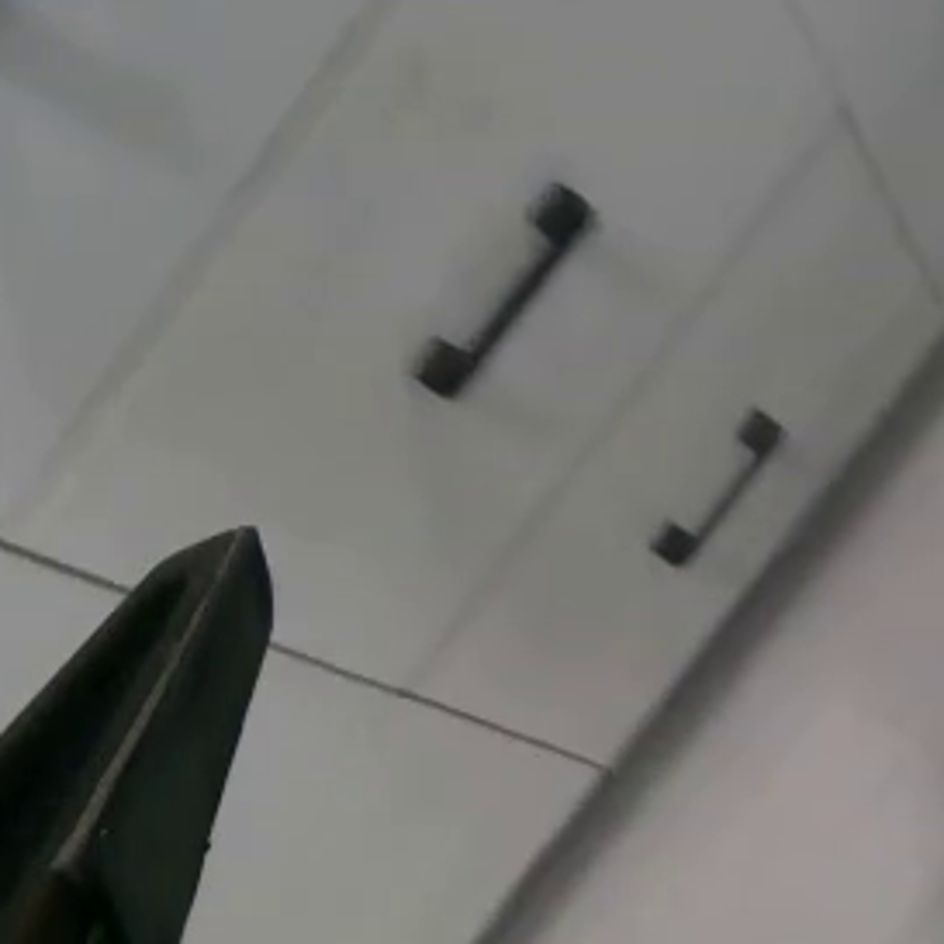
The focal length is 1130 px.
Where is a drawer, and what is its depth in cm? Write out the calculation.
Pixel: (593, 617)
Edges: (514, 728), (893, 222)
Apparent span = √((893 - 514)² + (728 - 222)²) = 632 px
True span ≈ 35.4 cm
Distance from the camera = focal length × true span / apparent span = 1130 × 35.4 / 632 = 63.3 cm
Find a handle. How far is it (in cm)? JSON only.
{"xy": [561, 216], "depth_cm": 47.3}
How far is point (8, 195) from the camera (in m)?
0.347
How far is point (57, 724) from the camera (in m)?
0.098
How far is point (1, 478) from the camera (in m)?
0.392
